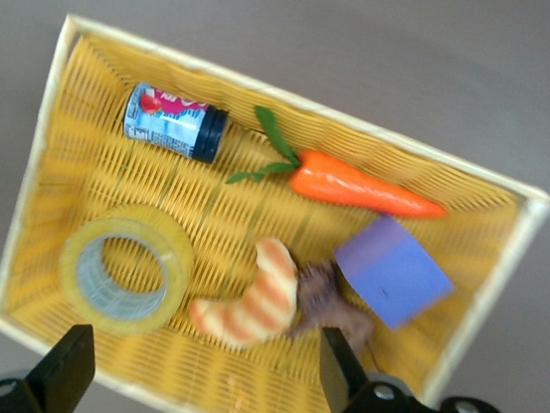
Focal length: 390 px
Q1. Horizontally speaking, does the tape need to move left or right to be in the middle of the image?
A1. right

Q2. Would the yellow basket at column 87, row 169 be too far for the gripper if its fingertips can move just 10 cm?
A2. Yes

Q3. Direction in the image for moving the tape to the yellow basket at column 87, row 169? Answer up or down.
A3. up

